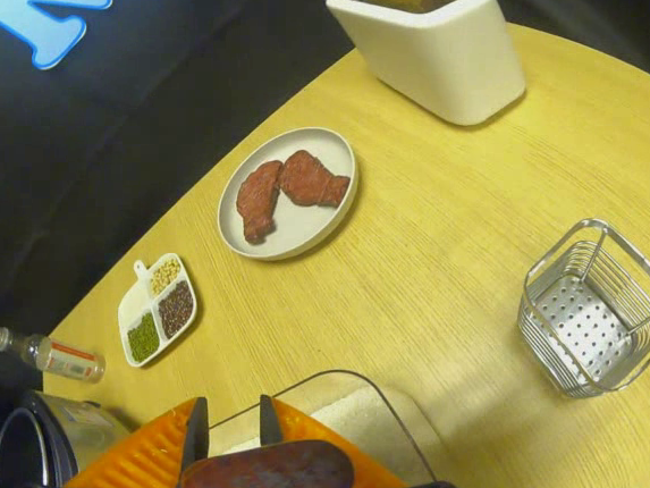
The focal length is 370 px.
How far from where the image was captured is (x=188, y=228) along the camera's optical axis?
1.807ft

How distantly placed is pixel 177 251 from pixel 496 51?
0.536 metres

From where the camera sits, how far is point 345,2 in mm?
334

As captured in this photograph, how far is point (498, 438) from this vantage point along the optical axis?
0.739 feet

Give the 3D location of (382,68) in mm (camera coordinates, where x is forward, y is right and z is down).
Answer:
(408, 87, -248)

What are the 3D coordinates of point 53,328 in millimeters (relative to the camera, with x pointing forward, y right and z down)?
(638, -608, 226)

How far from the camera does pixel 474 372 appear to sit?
0.266 meters

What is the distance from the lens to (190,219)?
1.849 ft

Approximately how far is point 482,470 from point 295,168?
17.16 inches

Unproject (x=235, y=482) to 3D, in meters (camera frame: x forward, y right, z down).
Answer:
(0.059, -0.015, 0.058)

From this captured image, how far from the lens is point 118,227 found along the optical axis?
24.40 inches

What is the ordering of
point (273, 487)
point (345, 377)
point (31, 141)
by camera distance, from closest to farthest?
1. point (273, 487)
2. point (345, 377)
3. point (31, 141)

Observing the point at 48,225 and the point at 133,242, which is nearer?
the point at 48,225

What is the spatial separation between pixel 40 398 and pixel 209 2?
2.395ft

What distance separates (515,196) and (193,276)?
0.426 meters

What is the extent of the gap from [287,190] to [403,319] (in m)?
0.236

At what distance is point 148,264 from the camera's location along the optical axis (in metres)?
0.562

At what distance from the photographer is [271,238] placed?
0.443 m

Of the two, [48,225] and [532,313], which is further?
[48,225]

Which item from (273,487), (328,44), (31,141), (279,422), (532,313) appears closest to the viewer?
(273,487)

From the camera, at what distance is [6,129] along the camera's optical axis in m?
0.398

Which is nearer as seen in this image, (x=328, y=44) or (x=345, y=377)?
(x=345, y=377)

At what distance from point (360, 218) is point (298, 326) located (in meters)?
0.148
